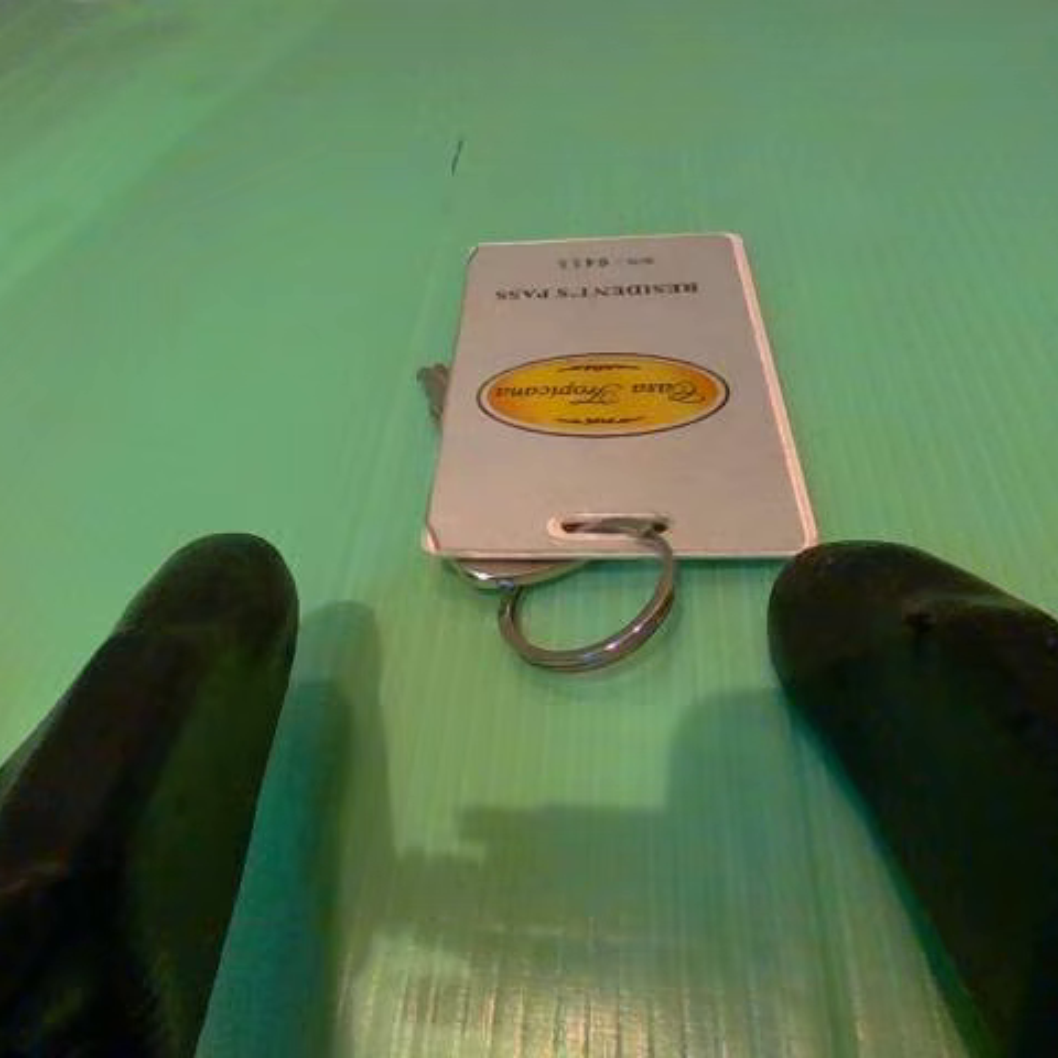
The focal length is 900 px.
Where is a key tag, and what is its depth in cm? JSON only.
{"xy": [607, 408], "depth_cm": 13.4}
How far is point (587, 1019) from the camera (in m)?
0.083
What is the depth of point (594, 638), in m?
0.110
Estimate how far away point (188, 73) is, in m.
0.299
